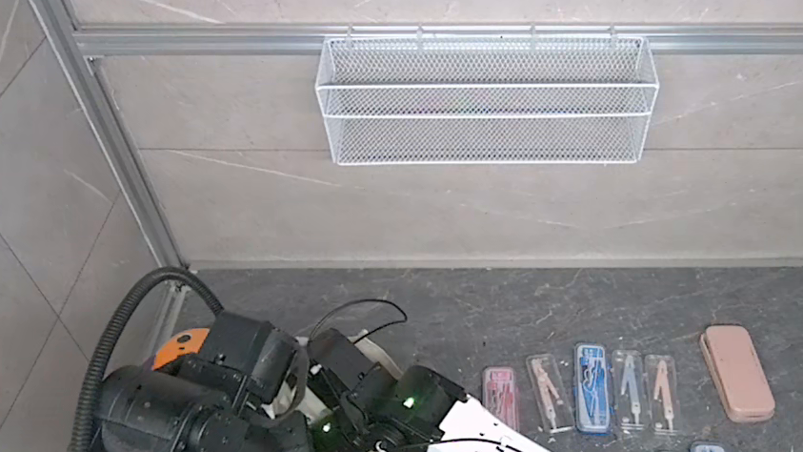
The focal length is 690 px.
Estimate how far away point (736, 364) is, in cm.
106.6
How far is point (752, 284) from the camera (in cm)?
121.1
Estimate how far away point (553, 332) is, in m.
1.14
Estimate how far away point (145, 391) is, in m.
0.43
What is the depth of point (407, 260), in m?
1.26
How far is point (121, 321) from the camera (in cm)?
45.8
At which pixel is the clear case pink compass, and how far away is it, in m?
(556, 407), 1.028 m
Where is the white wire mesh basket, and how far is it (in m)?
(366, 88), 0.925 m
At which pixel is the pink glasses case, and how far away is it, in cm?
(739, 373), 106.3 cm
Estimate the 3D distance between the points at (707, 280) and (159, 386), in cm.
99.8
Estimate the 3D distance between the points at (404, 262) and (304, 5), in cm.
47.0
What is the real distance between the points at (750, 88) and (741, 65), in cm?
4.1
